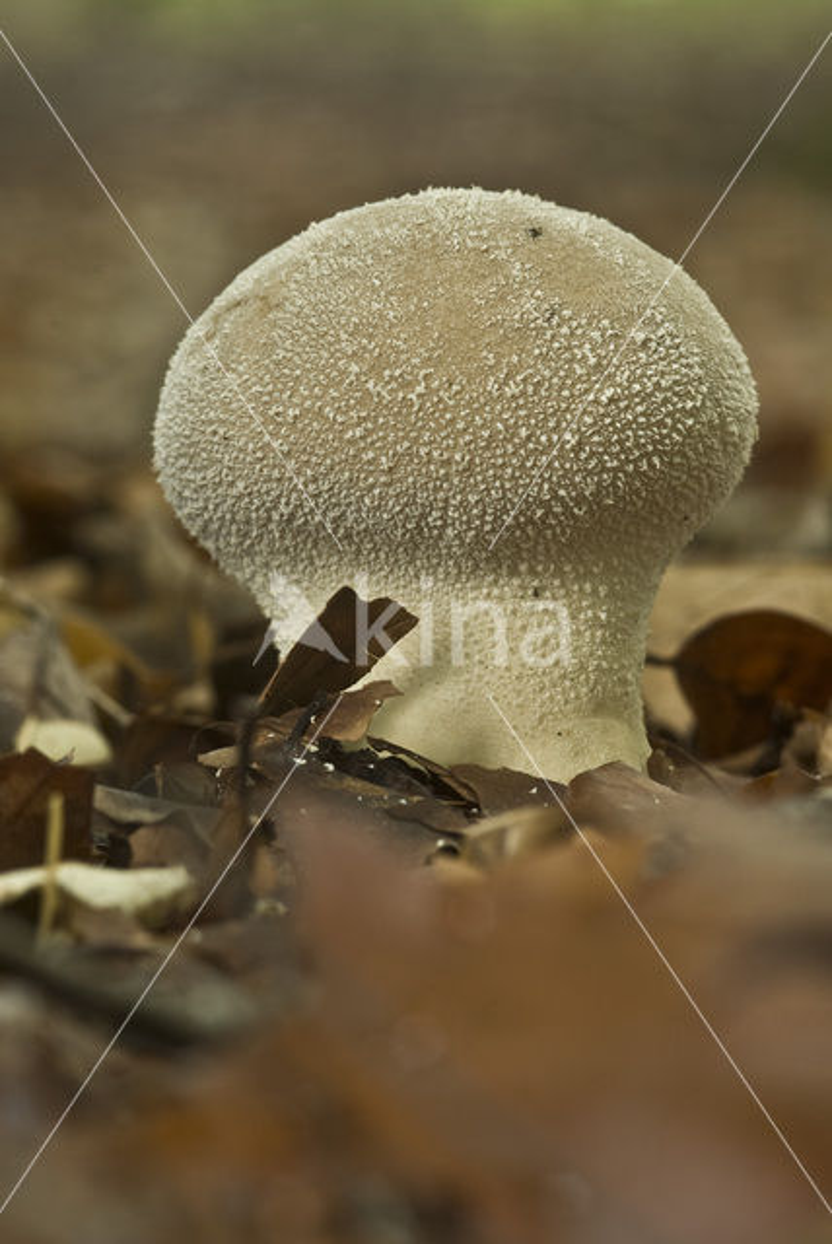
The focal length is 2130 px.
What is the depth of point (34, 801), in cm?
23.4
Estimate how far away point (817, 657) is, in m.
0.338
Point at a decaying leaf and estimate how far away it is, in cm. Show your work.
Location: (333, 650)
Endpoints: (261, 710), (395, 601)
Size in the image = √((395 − 261)² + (710 − 601)²) = 173 px
Physical size ≈ 2.2 cm
Distance = focal length × physical size ÷ size in the image = 2130 × 2.2 ÷ 173 = 27.1 cm
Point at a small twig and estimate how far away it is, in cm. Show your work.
Location: (51, 863)
Endpoints: (43, 941), (59, 792)
Size in the image = √((59 − 43)² + (941 − 792)²) = 150 px
Physical size ≈ 1.5 cm
Distance = focal length × physical size ÷ size in the image = 2130 × 1.5 ÷ 150 = 21.3 cm
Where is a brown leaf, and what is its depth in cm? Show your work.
Location: (337, 718)
Endpoints: (263, 735), (399, 694)
Size in the image = √((399 − 263)² + (735 − 694)²) = 142 px
Physical size ≈ 1.8 cm
Distance = focal length × physical size ÷ size in the image = 2130 × 1.8 ÷ 142 = 27.0 cm
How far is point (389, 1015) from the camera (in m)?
0.185
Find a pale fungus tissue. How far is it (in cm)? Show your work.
Location: (465, 457)
Endpoints: (261, 259), (646, 632)
Size in the image = √((646 − 261)² + (632 − 259)²) = 536 px
Physical size ≈ 7.0 cm
Distance = focal length × physical size ÷ size in the image = 2130 × 7.0 ÷ 536 = 27.8 cm
